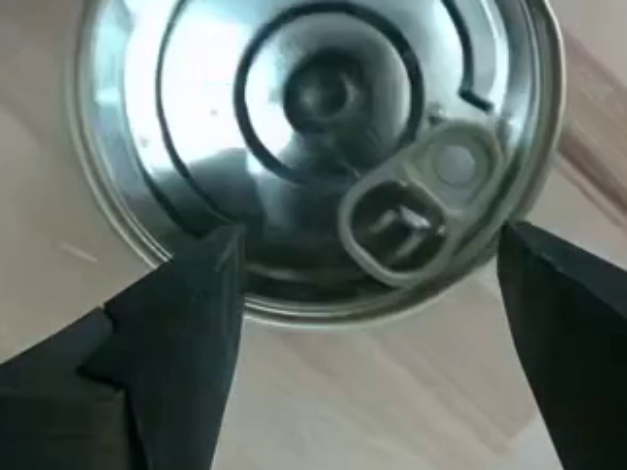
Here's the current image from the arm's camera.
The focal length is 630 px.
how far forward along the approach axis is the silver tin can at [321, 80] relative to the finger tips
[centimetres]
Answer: around 3.9cm
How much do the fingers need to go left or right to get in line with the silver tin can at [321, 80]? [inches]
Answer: left by 0.5in
